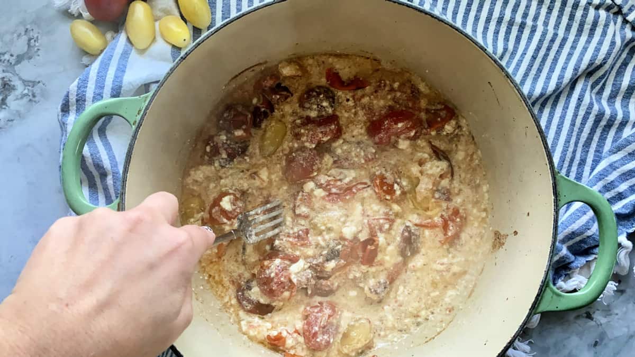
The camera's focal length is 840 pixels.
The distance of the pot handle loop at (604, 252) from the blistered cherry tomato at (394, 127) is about 16.3 centimetres.
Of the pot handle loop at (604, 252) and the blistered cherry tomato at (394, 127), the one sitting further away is the blistered cherry tomato.
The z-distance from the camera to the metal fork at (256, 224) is 56.7 centimetres.
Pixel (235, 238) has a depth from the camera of 56.9 centimetres.
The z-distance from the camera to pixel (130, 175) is 50.0 centimetres.
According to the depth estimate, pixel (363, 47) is 57.5 centimetres from the camera.
